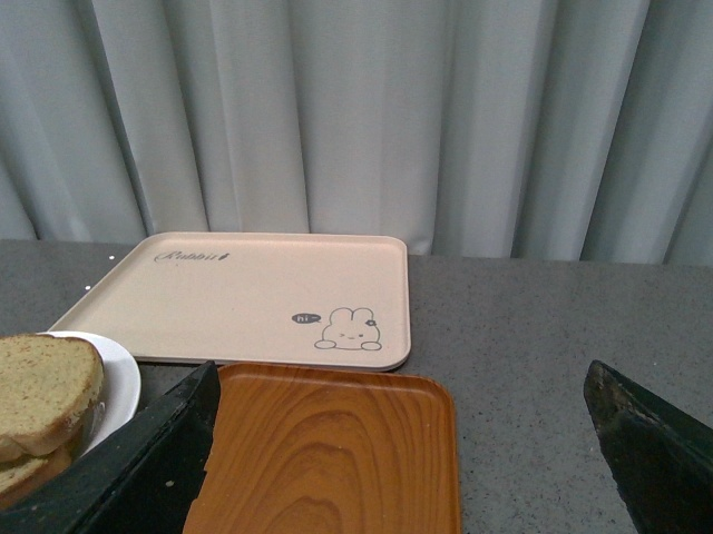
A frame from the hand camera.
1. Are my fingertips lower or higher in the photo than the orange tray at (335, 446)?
The fingertips are higher in the photo.
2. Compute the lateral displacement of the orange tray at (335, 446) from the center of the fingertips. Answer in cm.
Lining my fingers up with the orange tray at (335, 446) takes a sideways move of 2.5 cm left.
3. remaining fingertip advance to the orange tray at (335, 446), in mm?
The orange tray at (335, 446) lies ahead of the gripper tips, along the gripper axis, by 158 mm.
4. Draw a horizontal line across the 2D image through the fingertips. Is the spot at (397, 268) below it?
No.
